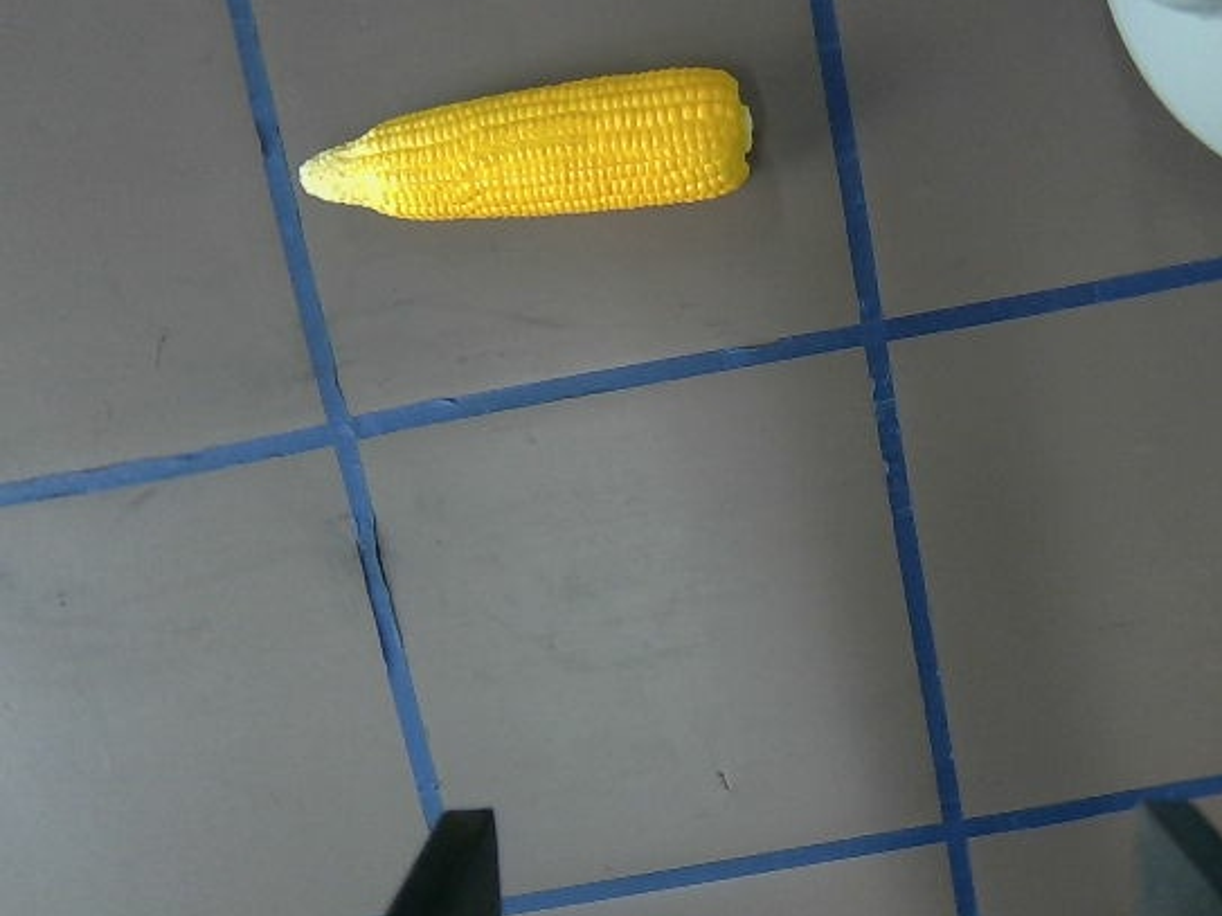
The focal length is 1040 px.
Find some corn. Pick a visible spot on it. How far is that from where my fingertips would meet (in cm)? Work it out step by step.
Where the fingertips would meet: at (806, 827), depth ≈ 16.0 cm
Corn: at (653, 136), depth ≈ 40.2 cm
Forward = object depth − fingertip depth = 40.2 − 16.0 = 24.2 cm
Right of the fingertips ≈ -4.1 cm
Down from the fingertips ≈ -17.9 cm
Straight-line distance = √(forward² + right² + down²) = √(24.2² + (-4.1)² + (-17.9)²) = 30.4 cm
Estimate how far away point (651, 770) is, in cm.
49.2
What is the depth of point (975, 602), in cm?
47.7
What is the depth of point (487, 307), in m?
0.459
